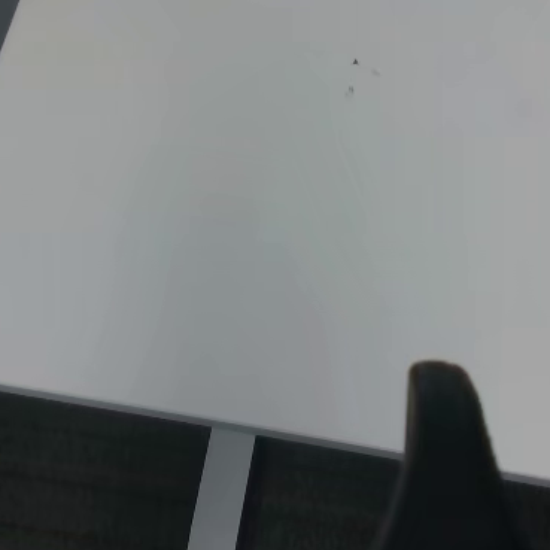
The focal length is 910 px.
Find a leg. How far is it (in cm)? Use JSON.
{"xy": [213, 537], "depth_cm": 119.8}
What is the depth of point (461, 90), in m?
0.558
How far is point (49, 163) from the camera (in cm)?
53.4
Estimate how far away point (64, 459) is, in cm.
127.0
